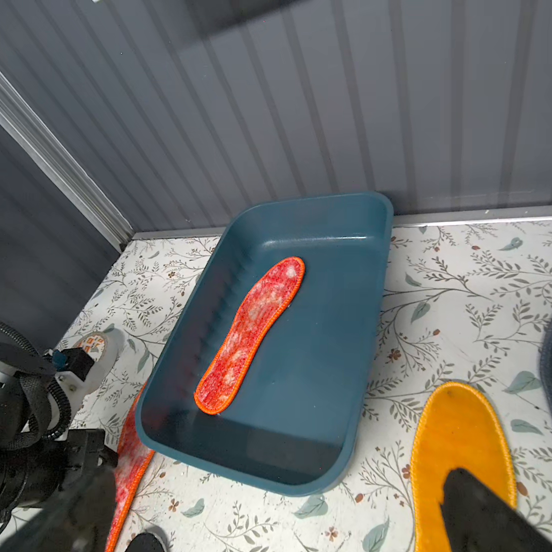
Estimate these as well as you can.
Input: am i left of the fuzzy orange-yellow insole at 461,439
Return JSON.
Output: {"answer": true}
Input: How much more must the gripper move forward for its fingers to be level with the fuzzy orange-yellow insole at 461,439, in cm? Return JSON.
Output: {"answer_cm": 15.6}
